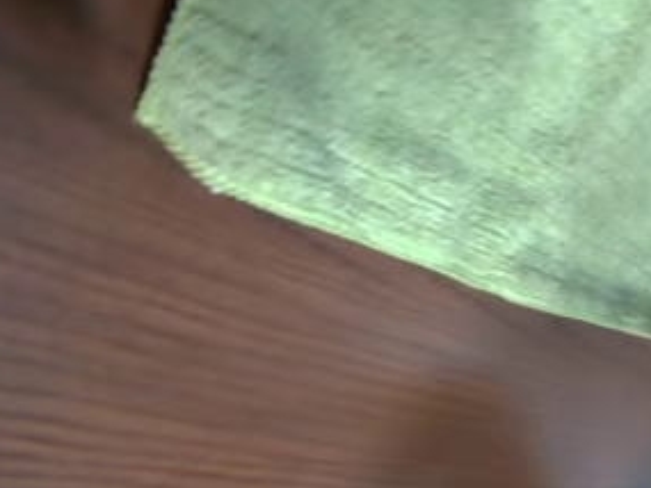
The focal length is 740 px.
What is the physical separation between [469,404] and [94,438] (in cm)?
14.9

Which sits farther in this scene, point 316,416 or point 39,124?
point 316,416

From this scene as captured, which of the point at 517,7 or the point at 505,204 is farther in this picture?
the point at 505,204

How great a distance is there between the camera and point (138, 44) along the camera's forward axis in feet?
0.526

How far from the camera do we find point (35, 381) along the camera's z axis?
0.606ft

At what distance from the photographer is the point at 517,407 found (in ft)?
1.027

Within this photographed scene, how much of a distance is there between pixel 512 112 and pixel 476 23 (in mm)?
35

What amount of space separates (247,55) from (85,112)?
36 mm

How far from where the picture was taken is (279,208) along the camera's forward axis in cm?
18.5

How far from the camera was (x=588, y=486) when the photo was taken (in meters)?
0.399

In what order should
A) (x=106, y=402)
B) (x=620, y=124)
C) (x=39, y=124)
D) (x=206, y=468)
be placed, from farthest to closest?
(x=620, y=124) → (x=206, y=468) → (x=106, y=402) → (x=39, y=124)

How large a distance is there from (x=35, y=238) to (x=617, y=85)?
0.185 m

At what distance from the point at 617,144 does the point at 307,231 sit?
0.417ft

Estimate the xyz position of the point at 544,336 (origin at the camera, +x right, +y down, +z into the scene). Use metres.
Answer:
(0.091, 0.038, 0.299)

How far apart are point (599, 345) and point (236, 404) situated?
18.7 cm

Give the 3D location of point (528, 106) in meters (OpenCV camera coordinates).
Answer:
(0.063, -0.043, 0.226)

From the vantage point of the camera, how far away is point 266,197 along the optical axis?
0.599 ft

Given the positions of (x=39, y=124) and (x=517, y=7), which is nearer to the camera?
(x=39, y=124)

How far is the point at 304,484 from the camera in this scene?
25.7 centimetres

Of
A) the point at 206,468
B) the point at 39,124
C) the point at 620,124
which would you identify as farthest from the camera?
the point at 620,124

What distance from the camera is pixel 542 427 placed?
33.6cm

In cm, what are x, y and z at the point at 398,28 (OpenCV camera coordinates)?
(1.9, -5.4, 18.9)

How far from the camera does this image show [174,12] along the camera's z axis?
0.157 m
